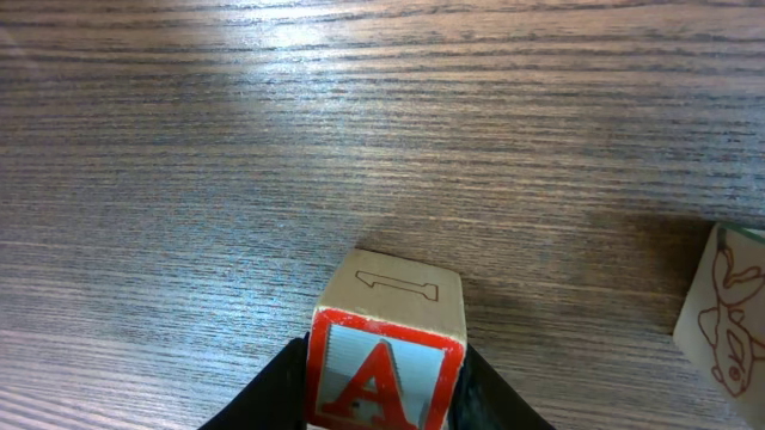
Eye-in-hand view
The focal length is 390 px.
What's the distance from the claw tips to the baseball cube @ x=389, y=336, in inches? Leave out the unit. 0.9
